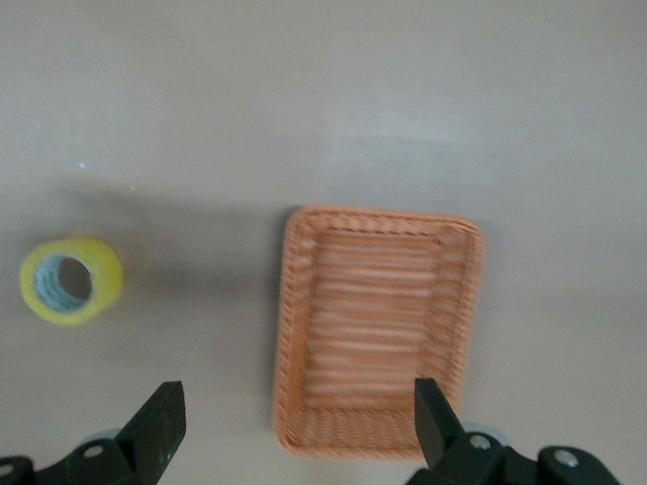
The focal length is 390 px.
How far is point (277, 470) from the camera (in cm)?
59.3
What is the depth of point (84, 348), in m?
0.555
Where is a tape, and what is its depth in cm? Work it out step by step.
Position in the image: (71, 298)
Opposite edges: (71, 237), (71, 325)
Apparent size = 325 - 237 = 88 px
True size: about 11.5 cm
Distance from the camera = focal length * true size / apparent size = 390 * 11.5 / 88 = 51.0 cm
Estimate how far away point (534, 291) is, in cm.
56.1
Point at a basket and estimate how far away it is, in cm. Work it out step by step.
Position in the image: (378, 283)
Opposite edges: (279, 327), (467, 340)
Apparent size = sqrt((467 - 279)^2 + (340 - 327)^2) = 188 px
True size: about 24.5 cm
Distance from the camera = focal length * true size / apparent size = 390 * 24.5 / 188 = 50.8 cm
